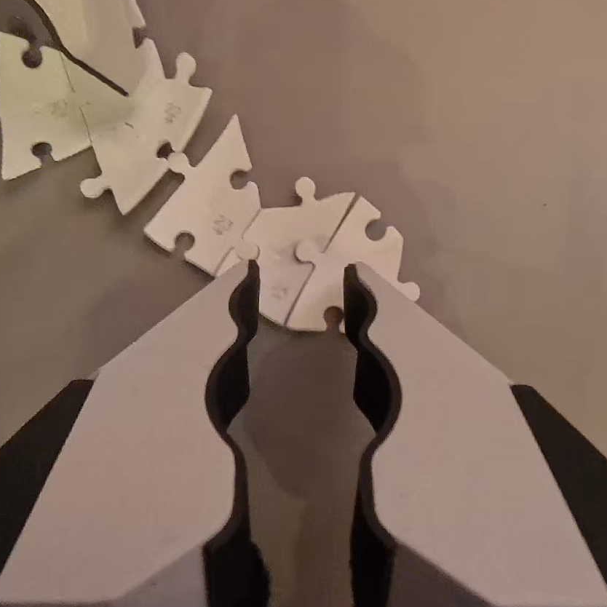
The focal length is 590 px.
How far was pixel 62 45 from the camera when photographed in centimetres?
13.7

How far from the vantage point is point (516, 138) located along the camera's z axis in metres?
0.164

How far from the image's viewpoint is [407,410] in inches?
3.52

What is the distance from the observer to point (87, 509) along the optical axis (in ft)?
0.237

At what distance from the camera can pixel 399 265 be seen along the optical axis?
0.534 feet

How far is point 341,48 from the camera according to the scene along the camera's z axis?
168mm

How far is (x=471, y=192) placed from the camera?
0.163m

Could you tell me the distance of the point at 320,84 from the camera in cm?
16.8
